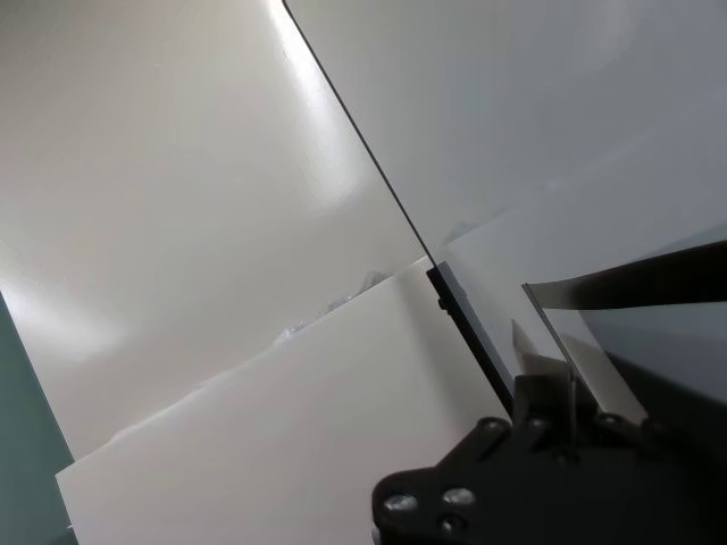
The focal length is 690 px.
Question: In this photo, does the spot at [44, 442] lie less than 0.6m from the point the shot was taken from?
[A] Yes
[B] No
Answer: B

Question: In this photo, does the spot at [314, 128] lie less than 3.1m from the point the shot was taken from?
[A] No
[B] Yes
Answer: B

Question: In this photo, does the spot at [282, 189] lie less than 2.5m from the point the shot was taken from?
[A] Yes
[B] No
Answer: A

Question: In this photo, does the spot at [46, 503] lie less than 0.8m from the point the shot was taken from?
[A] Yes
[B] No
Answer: B

